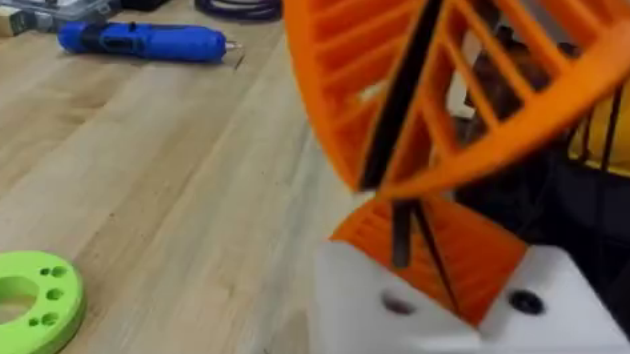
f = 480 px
In the comparison between the blue cylindrical electric screwdriver at 141,39 and the spot at pixel 325,80, the closer to the camera is the spot at pixel 325,80.
The distance between the lens and the spot at pixel 568,334 is 11 cm.
Depth-wise, of the spot at pixel 322,49 and the spot at pixel 36,25, the nearer is the spot at pixel 322,49.
Between the spot at pixel 357,186 and the spot at pixel 185,121, the nearer to the camera turns out to be the spot at pixel 357,186.
Along the camera's viewing axis, the spot at pixel 35,16 is 64 cm out.
